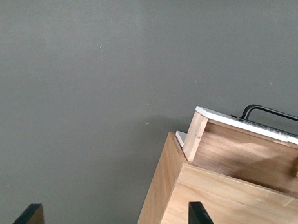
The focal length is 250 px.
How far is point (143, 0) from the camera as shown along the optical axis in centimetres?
54.1

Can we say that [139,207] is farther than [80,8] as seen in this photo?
Yes

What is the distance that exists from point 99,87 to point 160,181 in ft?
0.82

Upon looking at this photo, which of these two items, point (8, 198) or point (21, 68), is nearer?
point (21, 68)

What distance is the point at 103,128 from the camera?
59.0cm

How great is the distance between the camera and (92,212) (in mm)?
631

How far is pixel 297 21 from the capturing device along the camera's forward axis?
1.841ft

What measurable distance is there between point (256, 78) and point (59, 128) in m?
0.47

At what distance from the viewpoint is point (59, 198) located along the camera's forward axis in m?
0.62

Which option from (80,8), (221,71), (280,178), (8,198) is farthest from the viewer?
(8,198)

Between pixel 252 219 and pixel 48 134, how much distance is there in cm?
46.6

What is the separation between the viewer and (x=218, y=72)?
0.58 metres

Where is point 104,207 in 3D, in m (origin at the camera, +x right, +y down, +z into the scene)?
(-0.115, 0.248, 0.629)

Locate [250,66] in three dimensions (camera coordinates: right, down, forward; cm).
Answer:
(22.5, -10.0, 57.6)

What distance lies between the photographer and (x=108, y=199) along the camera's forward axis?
2.052ft

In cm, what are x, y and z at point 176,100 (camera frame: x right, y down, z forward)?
(6.2, -2.6, 58.4)

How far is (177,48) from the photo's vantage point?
1.845ft

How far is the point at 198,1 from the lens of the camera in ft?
1.79

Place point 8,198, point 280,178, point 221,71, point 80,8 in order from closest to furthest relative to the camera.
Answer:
point 280,178 < point 80,8 < point 221,71 < point 8,198

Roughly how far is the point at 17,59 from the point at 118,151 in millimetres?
314

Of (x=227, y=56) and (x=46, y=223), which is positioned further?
(x=46, y=223)

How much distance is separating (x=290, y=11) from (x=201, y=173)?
0.41 m

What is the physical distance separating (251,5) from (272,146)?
0.30 meters
